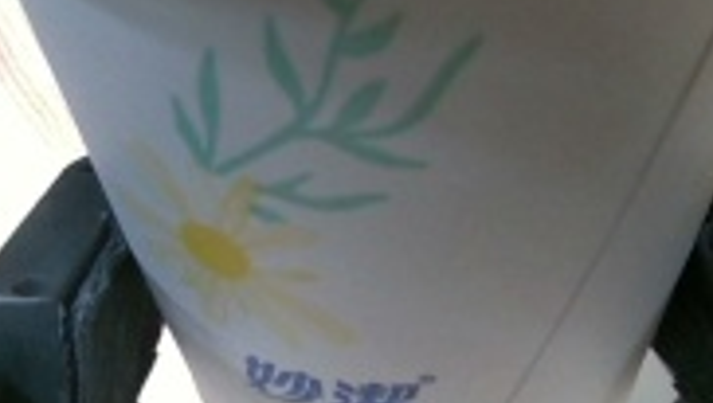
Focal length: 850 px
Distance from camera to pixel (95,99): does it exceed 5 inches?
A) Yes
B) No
B
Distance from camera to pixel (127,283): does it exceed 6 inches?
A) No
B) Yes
A
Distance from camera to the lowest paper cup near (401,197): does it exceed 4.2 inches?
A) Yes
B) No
B
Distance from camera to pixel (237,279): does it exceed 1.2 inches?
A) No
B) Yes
B
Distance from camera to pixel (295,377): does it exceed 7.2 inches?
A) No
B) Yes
A
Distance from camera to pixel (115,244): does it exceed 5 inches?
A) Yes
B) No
B
